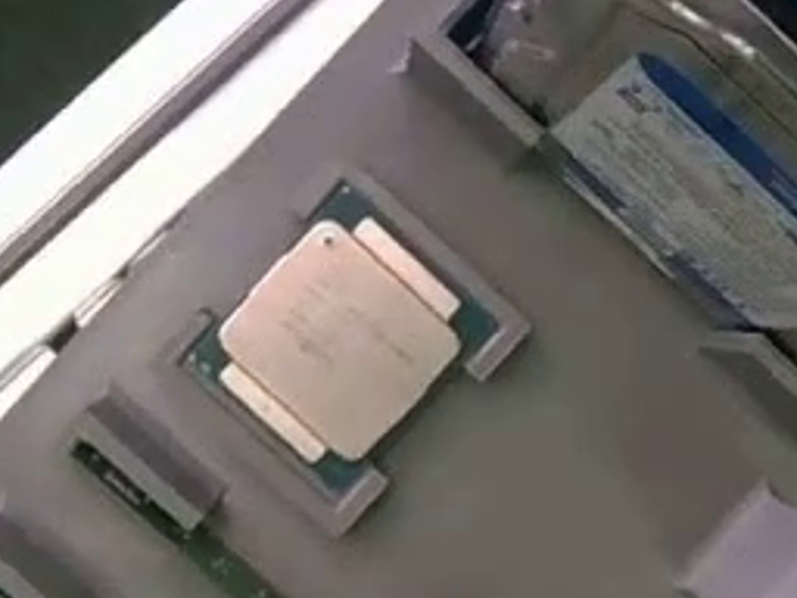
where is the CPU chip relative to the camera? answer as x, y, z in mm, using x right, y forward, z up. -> -18, 269, 1
